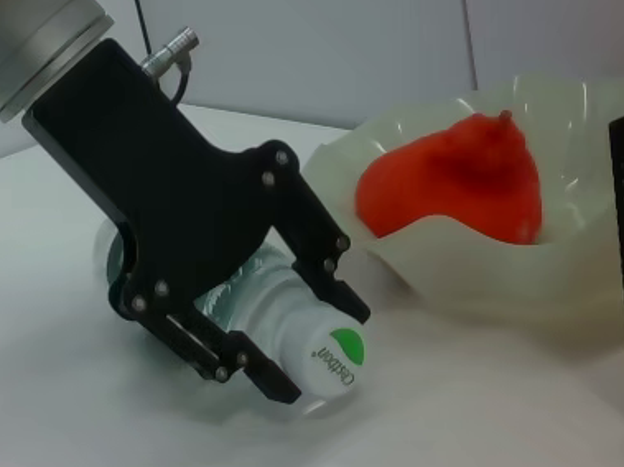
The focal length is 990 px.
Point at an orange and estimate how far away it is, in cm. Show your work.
Location: (460, 178)
Opposite edges: (361, 177), (539, 177)
Size in pixels = 539 - 361 = 178 px
Actual size ≈ 8.2 cm
Depth = focal length * actual size / size in pixels = 990 * 8.2 / 178 = 45.6 cm
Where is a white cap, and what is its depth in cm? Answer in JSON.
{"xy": [336, 356], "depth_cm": 37.0}
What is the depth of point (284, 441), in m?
0.38
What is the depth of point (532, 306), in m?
0.42
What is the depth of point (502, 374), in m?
0.39
